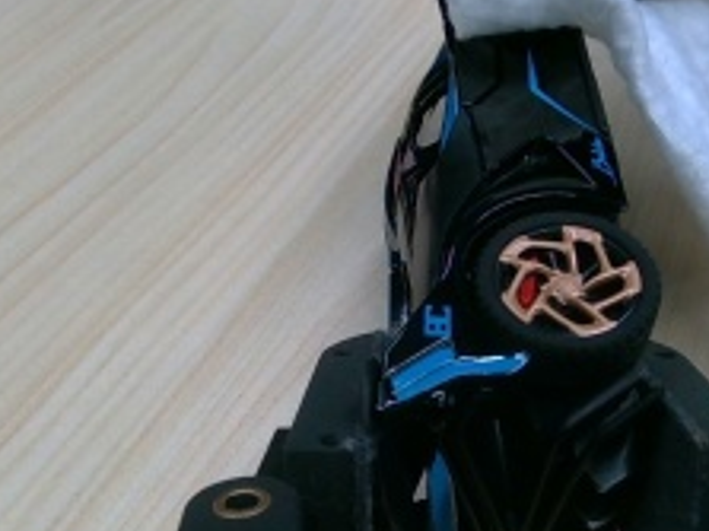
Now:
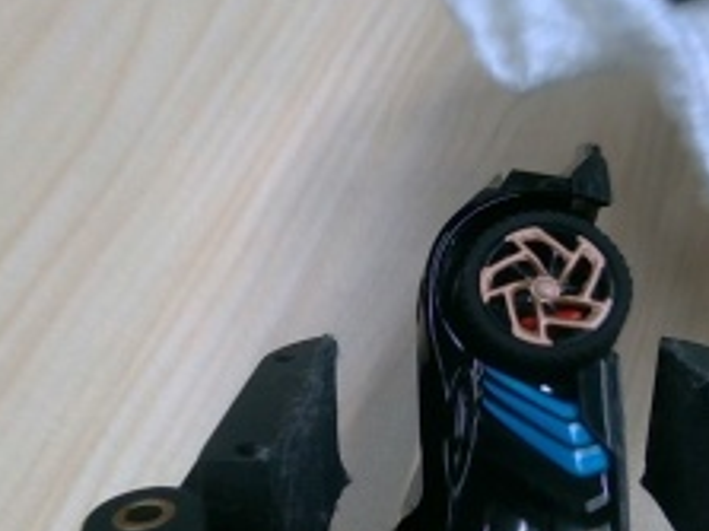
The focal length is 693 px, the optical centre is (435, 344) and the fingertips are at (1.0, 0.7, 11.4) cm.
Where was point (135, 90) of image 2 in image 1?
[194, 83]
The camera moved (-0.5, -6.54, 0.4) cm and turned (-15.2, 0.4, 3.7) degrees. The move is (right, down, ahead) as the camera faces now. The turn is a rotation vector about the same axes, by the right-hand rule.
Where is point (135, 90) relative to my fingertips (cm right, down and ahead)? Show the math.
Match in image 1: (194, 83)
Lens distortion: small
Without the rotation = (194, 83) rotated by (15.2, -0.4, -3.7) degrees = (126, -137)
Parallax in y = -137 − 90 = -227 px
Pixels from centre = -137 − 344 = -481 px
Depth = (focal length × move down − pixels from centre × move ahead) / parallax = (693 × (-6.54) − (-481) × 0.4) / (-227) = (-4532.22 − (-192.4)) / (-227) = -4339.82 / (-227) = 19.1 cm
Right of the camera ≈ -8.4 cm
Down from the camera ≈ -7.1 cm
From the fingertips = (right, down, depth) − fingertips = (-8.4, -7.1, 19.1) − (1.0, 0.7, 11.4) = (-9.4, -7.8, 7.7) cm
Between the fingers? no
